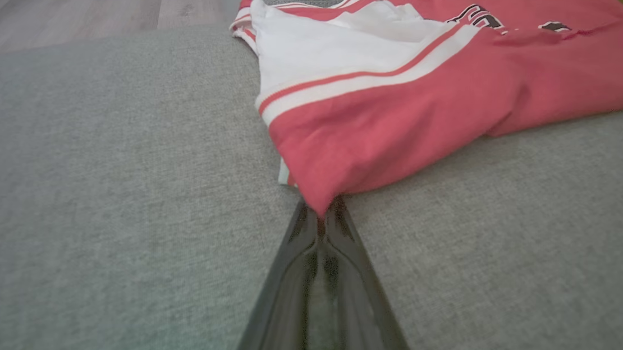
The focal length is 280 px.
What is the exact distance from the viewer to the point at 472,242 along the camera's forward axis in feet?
0.303

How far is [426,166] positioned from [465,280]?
0.048 metres

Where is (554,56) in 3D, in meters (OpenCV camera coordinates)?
(0.145, -0.071, 0.155)

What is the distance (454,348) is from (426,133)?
75mm

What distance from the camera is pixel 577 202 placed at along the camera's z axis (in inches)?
4.08

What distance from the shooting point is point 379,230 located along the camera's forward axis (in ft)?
0.310

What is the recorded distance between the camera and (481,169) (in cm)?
11.3

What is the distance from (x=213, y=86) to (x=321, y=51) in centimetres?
6.1

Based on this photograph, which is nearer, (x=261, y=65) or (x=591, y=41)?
(x=261, y=65)

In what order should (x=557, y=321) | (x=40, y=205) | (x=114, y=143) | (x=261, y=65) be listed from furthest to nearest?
(x=261, y=65) > (x=114, y=143) > (x=40, y=205) > (x=557, y=321)

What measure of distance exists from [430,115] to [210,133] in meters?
0.096

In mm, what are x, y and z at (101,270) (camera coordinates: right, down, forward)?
(-65, 30, 85)

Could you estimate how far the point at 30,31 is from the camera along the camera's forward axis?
1.028 m

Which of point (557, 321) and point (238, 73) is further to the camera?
point (238, 73)

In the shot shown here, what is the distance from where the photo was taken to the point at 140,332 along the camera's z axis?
7.4 centimetres

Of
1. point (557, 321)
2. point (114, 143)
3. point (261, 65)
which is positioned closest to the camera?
point (557, 321)

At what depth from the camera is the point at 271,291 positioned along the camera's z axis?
0.209 ft

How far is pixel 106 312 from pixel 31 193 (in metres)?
0.064

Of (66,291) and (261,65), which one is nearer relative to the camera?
(66,291)

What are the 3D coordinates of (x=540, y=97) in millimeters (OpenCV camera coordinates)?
(114, -39, 130)

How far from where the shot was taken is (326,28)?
0.166 m

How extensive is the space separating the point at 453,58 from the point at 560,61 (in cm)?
6.9

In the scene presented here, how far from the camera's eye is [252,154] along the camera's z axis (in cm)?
11.6
